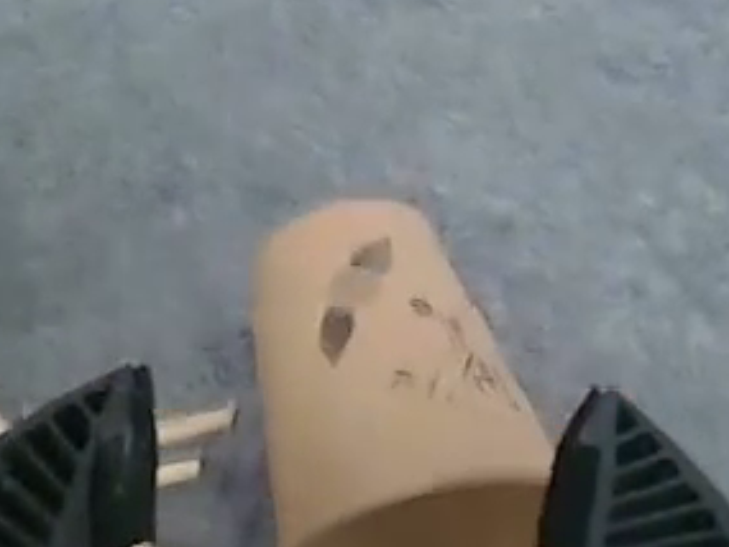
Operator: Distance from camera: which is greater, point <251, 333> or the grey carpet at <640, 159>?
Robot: the grey carpet at <640, 159>
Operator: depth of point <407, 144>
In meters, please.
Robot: 0.369 m
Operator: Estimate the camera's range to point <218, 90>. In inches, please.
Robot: 14.1 in
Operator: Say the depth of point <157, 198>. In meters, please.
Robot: 0.332 m
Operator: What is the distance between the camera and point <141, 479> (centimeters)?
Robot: 12.5 cm
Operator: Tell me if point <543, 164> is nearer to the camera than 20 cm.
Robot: no
